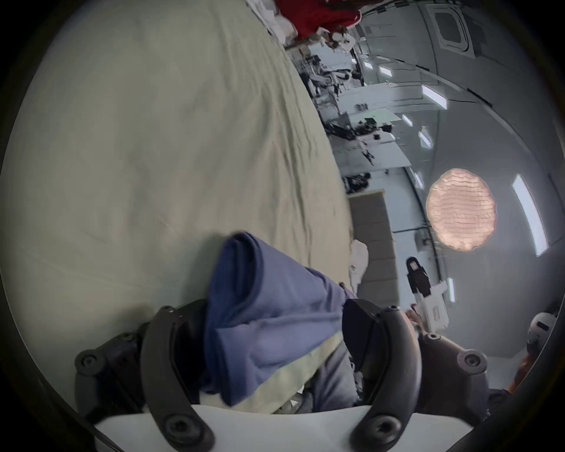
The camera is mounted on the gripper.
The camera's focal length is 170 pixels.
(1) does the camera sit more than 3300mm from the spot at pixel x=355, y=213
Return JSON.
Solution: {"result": false}
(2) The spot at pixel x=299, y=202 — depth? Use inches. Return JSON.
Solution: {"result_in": 9.2}
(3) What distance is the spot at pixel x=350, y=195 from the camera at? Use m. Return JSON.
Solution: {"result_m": 1.489}
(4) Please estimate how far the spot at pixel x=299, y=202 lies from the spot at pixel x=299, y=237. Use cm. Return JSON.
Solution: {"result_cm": 5.0}
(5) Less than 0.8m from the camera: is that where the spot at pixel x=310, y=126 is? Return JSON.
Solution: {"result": true}
